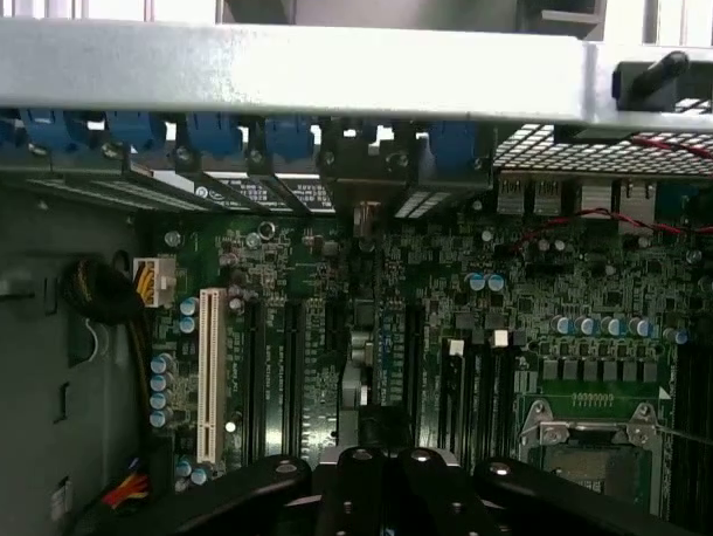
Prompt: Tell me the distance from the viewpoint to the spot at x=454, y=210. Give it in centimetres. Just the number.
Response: 23.7

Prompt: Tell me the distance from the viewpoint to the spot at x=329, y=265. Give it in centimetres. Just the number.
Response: 23.8

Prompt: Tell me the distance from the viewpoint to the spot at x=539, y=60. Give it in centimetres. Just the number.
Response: 8.7

